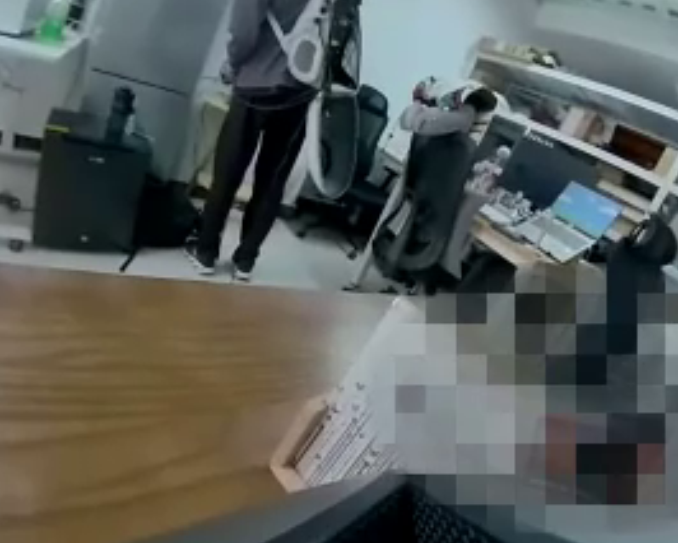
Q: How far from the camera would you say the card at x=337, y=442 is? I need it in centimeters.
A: 22.8
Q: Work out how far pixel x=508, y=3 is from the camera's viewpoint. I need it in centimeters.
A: 287.1
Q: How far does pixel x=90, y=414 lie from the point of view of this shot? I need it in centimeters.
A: 23.2
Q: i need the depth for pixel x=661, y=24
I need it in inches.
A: 83.6
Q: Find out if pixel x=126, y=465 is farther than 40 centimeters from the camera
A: no
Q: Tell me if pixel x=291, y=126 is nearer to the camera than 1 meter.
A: no
